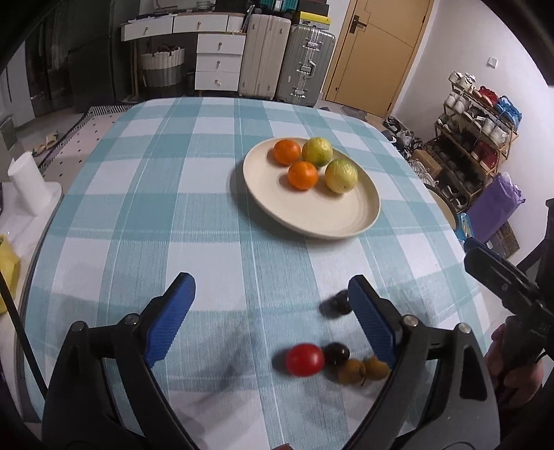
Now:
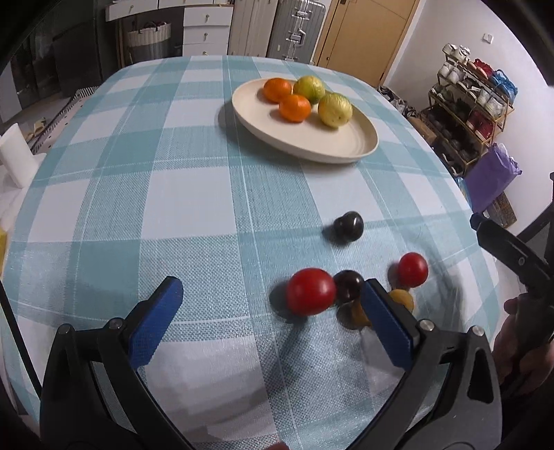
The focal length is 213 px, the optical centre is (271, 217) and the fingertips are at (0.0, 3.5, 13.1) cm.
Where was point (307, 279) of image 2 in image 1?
[301, 351]
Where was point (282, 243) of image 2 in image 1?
[284, 317]
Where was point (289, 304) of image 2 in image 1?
[287, 369]
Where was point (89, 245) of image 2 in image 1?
[116, 312]
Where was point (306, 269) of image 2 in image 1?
[301, 344]
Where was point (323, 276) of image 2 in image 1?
[315, 349]
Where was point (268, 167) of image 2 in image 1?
[275, 243]
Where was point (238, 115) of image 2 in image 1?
[248, 187]
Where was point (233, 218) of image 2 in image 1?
[243, 294]
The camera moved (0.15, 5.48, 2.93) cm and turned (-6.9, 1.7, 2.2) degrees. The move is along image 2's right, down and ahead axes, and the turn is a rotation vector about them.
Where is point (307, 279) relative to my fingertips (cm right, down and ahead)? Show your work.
Same point in image 1: (301, 351)
Lens distortion: too large to triangulate
Depth by eye ~ 13.7 cm
Right of the camera ~ 2.4 cm
Down from the camera ~ 4.2 cm
Offset = (right, down, depth) - fingertips = (2.4, 4.2, 13.7) - (0.0, 3.5, 13.1) = (2.4, 0.7, 0.6) cm
Would the fingertips close on that exact spot? maybe
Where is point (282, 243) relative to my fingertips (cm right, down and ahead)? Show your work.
Same point in image 1: (284, 317)
Lens distortion: too large to triangulate
Depth by eye ~ 18.1 cm
Right of the camera = (x - centre x) * depth / focal length = (282 - 271) * 18.1 / 213 = 0.9 cm
Down from the camera = (y - centre y) * depth / focal length = (243 - 217) * 18.1 / 213 = 2.2 cm
Offset = (right, down, depth) - fingertips = (0.9, 2.2, 18.1) - (0.0, 3.5, 13.1) = (0.9, -1.3, 5.0) cm
Would the fingertips close on that exact spot? no
